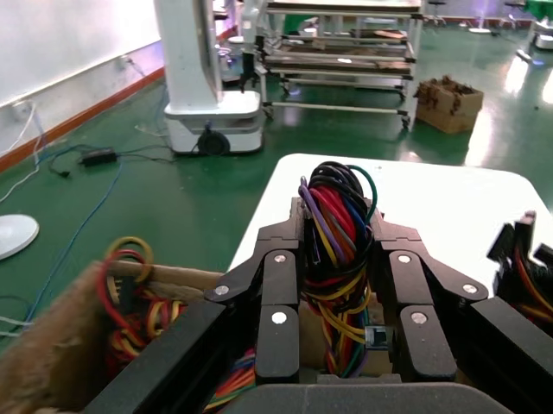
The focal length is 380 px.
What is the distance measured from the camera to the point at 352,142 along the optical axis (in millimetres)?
2642

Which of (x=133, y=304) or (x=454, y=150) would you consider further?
(x=454, y=150)

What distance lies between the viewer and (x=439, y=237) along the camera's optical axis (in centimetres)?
67.6

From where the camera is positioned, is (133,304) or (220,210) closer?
(133,304)

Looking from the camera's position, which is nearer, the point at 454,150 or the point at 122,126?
the point at 454,150

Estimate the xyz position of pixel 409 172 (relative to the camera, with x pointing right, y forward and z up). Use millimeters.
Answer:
(316, 868, 83)

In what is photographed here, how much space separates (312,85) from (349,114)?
771 mm

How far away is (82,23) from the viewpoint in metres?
3.05

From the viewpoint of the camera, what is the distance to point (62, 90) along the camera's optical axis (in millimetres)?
2913

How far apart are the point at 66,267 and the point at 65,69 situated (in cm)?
184.8

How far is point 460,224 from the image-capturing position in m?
0.70

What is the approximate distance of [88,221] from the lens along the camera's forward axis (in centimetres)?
204.0

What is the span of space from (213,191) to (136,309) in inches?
79.10

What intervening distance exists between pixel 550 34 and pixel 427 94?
3578 millimetres

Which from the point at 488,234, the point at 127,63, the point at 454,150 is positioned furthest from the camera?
the point at 127,63

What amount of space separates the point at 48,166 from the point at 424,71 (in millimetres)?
3650

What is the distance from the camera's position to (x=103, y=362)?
0.22 m

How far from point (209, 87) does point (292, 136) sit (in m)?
0.72

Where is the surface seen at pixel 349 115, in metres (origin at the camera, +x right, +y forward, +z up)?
(0.602, 3.054, 0.753)

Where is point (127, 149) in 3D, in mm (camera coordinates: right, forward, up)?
(-1027, 2714, 399)

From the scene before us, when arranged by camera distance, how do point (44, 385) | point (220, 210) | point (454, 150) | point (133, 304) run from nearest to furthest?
point (44, 385), point (133, 304), point (220, 210), point (454, 150)

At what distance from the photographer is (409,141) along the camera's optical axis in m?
2.62

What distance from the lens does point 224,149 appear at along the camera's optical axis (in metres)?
2.48
